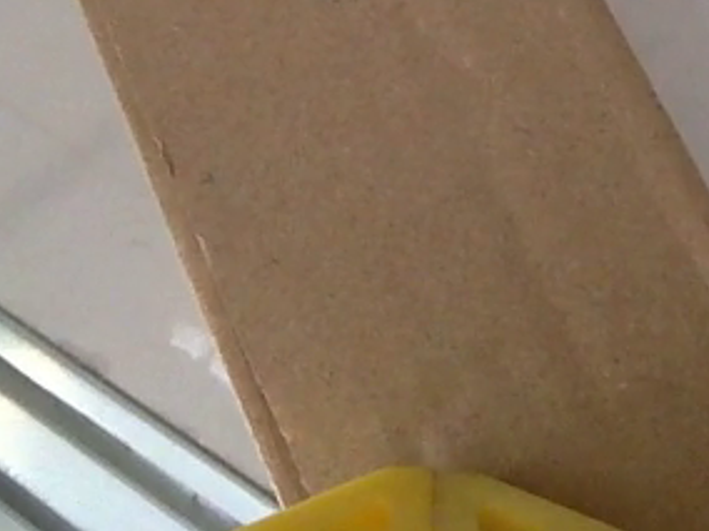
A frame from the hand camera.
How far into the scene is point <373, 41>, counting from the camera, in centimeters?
11.7 centimeters
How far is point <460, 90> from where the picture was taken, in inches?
4.4 inches
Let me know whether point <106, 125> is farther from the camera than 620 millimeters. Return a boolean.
False
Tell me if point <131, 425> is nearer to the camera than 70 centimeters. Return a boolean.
True
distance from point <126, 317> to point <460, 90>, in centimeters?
20.5 centimeters
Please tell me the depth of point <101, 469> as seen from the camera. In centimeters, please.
29.9 centimeters
